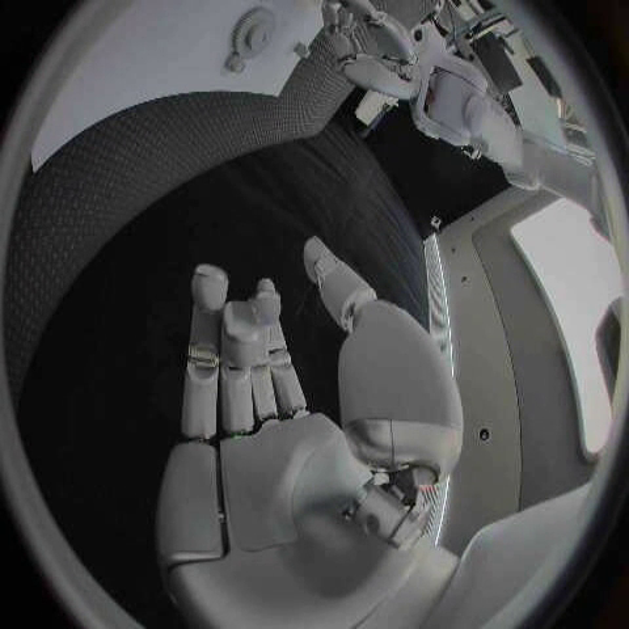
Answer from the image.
Operator: Estimate the camera's range to pixel (x=451, y=211).
Robot: roughly 2041 millimetres
Operator: So how far is pixel (x=168, y=186) from pixel (x=345, y=233)?
Robot: roughly 1008 millimetres
Operator: What's the distance to pixel (x=168, y=186) from the camera position?
Robot: roughly 209 millimetres
Operator: Straight-line distance, pixel (x=451, y=211) to pixel (x=311, y=119)?
Robot: roughly 2807 millimetres
Operator: Which is farther out, pixel (x=311, y=119) or pixel (x=345, y=233)?
Robot: pixel (x=345, y=233)
